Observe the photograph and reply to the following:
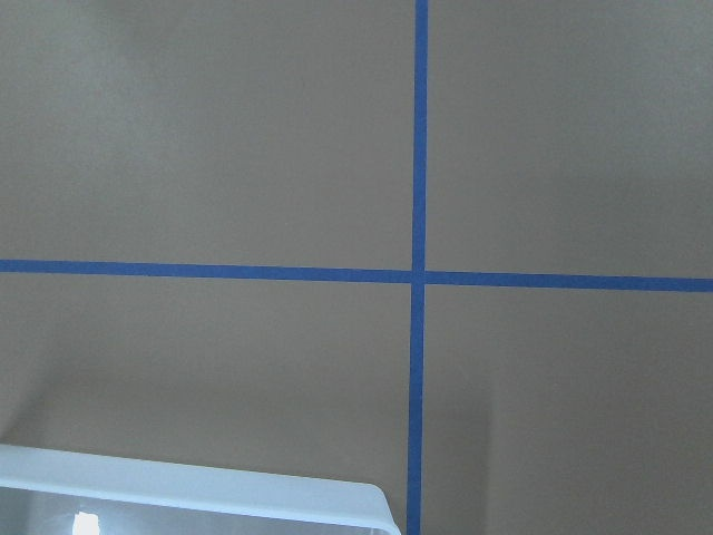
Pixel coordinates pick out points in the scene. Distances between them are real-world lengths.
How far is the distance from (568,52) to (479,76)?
7.4 cm

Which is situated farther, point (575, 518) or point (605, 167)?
point (605, 167)

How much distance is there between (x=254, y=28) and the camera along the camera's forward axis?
1.390 feet

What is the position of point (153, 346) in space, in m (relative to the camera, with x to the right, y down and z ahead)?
(-0.157, 0.058, 0.399)

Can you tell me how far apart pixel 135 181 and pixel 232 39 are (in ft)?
0.458

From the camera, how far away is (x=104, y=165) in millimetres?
415

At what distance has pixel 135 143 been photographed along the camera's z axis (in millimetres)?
417

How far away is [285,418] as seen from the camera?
0.389 metres

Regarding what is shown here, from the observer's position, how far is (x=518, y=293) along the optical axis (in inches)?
15.52

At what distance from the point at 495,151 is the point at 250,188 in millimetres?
195

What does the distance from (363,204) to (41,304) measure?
0.264m

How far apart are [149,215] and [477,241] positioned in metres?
0.258

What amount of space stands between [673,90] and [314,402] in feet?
1.220

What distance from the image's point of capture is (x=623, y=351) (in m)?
0.387

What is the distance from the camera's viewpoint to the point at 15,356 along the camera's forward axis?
40.1 cm

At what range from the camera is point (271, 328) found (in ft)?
1.303

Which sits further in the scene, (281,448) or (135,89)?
(135,89)

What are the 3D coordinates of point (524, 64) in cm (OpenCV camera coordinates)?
(13.3, -16.5, 41.4)

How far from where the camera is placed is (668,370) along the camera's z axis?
15.15 inches

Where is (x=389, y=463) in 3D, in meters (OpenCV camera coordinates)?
(0.024, 0.142, 0.384)
